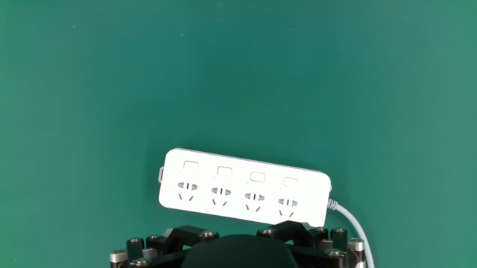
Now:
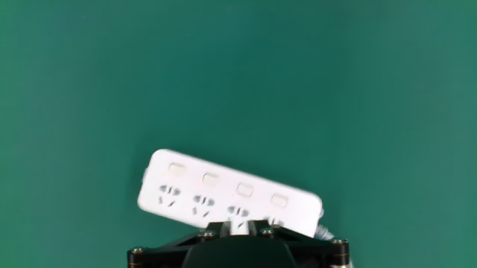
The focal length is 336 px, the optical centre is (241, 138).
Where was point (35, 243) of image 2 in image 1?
[63, 251]
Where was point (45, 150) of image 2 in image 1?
[59, 162]
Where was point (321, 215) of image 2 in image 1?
[330, 190]
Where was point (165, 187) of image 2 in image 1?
[182, 183]
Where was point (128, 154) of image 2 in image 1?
[141, 156]
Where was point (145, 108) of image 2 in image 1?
[151, 110]
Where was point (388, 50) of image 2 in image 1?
[377, 28]
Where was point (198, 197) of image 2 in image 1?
[215, 189]
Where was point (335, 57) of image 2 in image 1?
[327, 40]
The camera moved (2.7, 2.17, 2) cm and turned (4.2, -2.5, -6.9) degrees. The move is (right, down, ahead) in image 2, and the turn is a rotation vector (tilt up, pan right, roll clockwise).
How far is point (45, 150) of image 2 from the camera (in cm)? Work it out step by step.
In image 1: (59, 162)
Lens distortion: small
Without the rotation = (59, 162) rotated by (-4.2, 2.5, 6.9) degrees = (74, 165)
Shift in x = 74 - 45 = 29 px
Pixels from centre = 74 - 241 = -167 px
Depth = (focal length * move right - pixels from centre * move ahead) / shift = (336 * 2.7 - (-167) * 2) / 29 = (907.2 - (-334)) / 29 = 1241.2 / 29 = 42.8 cm
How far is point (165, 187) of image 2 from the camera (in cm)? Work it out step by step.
In image 1: (182, 183)
Lens distortion: small
Without the rotation = (182, 183) rotated by (-4.2, 2.5, 6.9) degrees = (190, 201)
Shift in x = 190 - 165 = 25 px
Pixels from centre = 190 - 241 = -51 px
Depth = (focal length * move right - pixels from centre * move ahead) / shift = (336 * 2.7 - (-51) * 2) / 25 = (907.2 - (-102)) / 25 = 1009.2 / 25 = 40.4 cm
